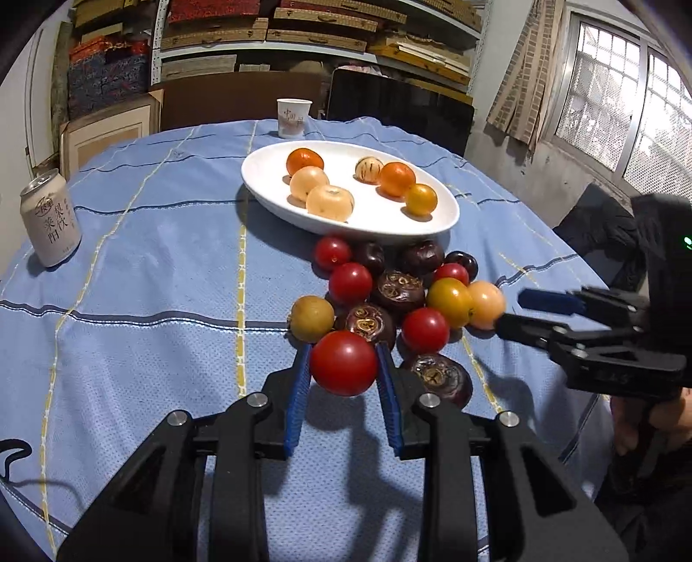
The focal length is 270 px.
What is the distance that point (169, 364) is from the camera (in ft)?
0.426

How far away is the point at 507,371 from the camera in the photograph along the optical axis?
0.164m

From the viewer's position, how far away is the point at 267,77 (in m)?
0.976

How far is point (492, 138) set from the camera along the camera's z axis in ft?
4.470

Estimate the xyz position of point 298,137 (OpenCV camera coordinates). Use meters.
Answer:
(-0.091, -0.307, 0.488)

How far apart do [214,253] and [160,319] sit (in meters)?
0.076

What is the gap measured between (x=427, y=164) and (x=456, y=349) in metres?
0.450

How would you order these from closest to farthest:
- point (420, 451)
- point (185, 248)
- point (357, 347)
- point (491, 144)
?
point (420, 451) < point (357, 347) < point (185, 248) < point (491, 144)

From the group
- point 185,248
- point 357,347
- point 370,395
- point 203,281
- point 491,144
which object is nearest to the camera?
point 357,347

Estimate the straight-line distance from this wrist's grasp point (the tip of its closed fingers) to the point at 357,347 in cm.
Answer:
2.1

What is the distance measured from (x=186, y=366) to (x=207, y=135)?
53.9 cm

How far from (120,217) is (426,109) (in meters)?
1.607

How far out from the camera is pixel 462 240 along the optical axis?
11.30 inches

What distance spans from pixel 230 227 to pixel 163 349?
0.137 m

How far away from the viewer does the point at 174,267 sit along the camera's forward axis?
0.183 meters

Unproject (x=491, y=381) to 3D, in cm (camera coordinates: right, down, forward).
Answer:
(10.5, 6.8, 15.8)

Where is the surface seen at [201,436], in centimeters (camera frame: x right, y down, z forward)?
(-4.1, 4.4, 6.1)

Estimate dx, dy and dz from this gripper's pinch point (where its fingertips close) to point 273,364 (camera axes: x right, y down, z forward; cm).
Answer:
(-4.0, 1.2, 1.7)

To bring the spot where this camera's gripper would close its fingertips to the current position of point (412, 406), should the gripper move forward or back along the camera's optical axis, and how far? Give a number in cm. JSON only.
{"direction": "back", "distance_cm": 5.2}

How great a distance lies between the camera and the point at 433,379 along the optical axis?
13.6 centimetres

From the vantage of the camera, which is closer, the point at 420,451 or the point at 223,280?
the point at 420,451

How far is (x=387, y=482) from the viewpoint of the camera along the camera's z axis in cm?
10.6

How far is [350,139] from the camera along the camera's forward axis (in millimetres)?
535

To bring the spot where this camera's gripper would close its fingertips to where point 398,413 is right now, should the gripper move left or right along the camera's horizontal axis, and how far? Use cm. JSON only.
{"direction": "right", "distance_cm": 1.8}

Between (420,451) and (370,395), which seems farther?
(370,395)

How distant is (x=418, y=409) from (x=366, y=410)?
69 mm

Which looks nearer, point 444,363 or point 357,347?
point 357,347
